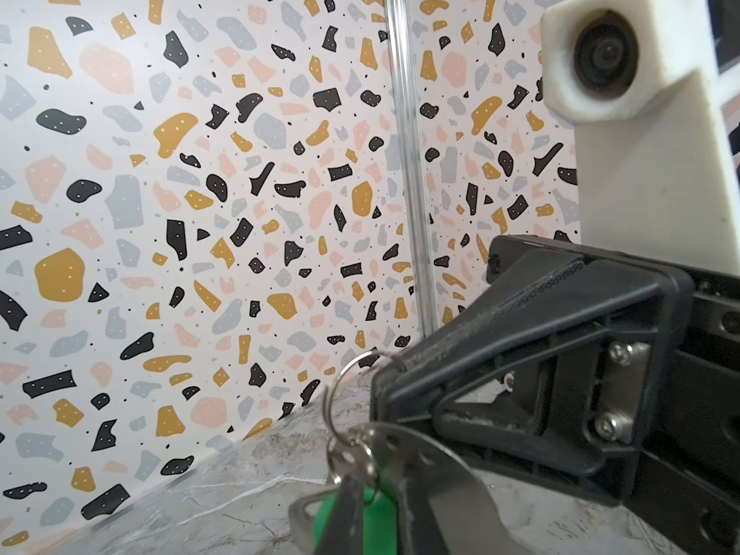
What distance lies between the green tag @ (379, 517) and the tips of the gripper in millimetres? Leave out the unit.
3
